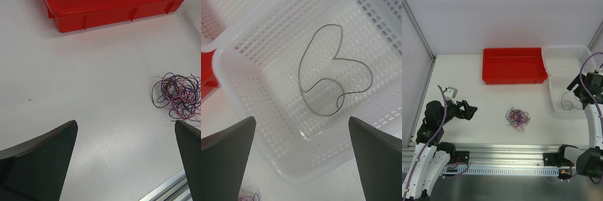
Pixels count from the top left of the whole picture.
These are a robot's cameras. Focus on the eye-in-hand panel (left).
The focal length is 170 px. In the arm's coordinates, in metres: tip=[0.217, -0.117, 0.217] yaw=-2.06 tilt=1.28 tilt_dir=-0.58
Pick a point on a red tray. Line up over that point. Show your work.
Red tray: pixel (96, 19)
Spot straight below the gripper: (88, 153)
Offset right in the picture: about -0.008 m (as if seen from straight overhead; perspective puts the point's pixel right of the landing spot)
Offset up in the picture: about 0.315 m
Picture right, in the arm's axes = (cos(yaw), sin(yaw)) = (cos(-2.06), sin(-2.06)) = (-0.470, -0.883)
Picture up, in the arm's axes = (-sin(yaw), cos(yaw)) = (0.883, -0.470)
Move = offset right * picture right + offset up * picture up = -0.008 * (-0.470, -0.883) + 0.315 * (0.883, -0.470) = (0.282, -0.141) m
New position = tip + move = (0.217, -0.117) + (0.282, -0.141) = (0.499, -0.258) m
Distance to move = sqrt(0.282^2 + (-0.141)^2) = 0.315 m
Lined up already (within 0.02 m)? 0.315 >= 0.02, so no
